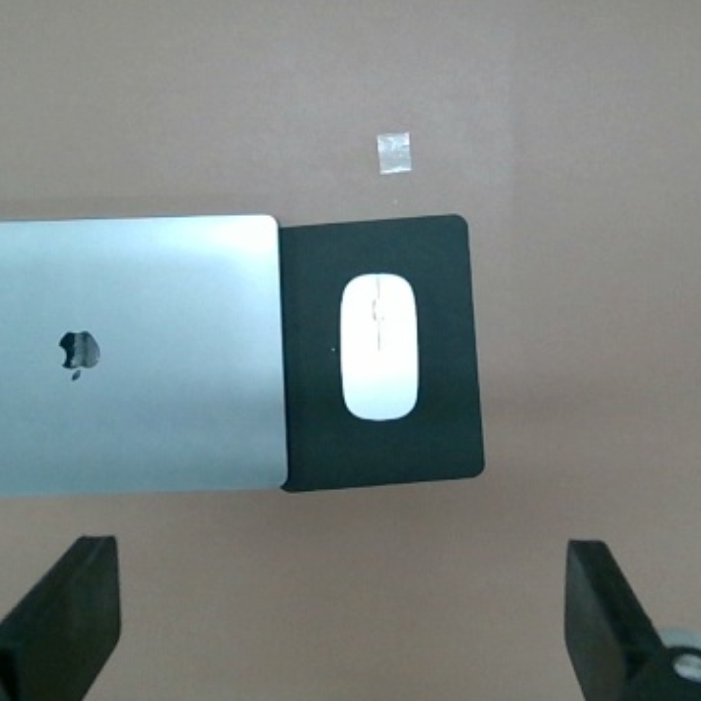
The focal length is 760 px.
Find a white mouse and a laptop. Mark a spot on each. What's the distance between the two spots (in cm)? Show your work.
White mouse: pixel (378, 302), depth ≈ 58.5 cm
Laptop: pixel (69, 355), depth ≈ 57.2 cm
Offset across the image ≈ 23.7 cm
Depth offset = 58.5 - 57.2 = 1.3 cm
Distance = sqrt(offset across the image^2 + depth offset^2) = sqrt(23.7^2 + 1.3^2) = 23.7 cm
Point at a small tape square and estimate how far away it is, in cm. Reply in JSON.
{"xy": [396, 143], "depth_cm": 58.4}
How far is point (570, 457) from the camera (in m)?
0.60
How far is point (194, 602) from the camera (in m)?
0.60
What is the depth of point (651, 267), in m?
0.59
